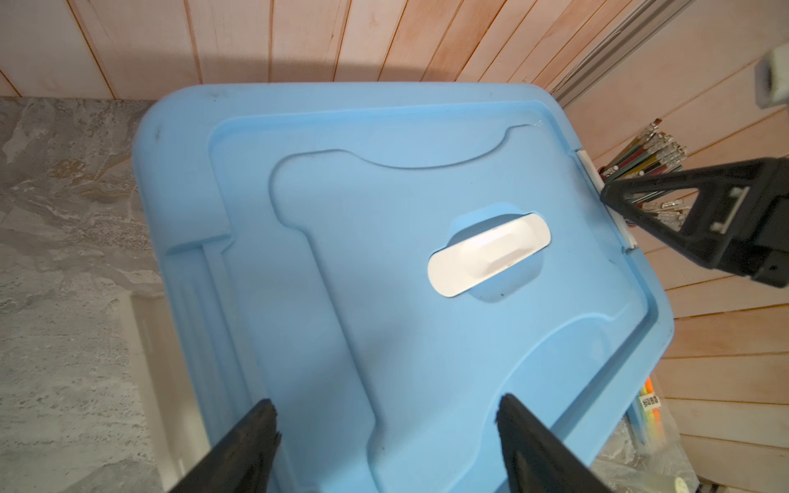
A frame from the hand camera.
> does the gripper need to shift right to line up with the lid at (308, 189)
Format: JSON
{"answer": false}
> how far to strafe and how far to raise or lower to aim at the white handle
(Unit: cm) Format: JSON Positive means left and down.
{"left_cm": -5.5, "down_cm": -1.1}
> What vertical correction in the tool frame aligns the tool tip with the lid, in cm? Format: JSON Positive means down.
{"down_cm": -5.3}
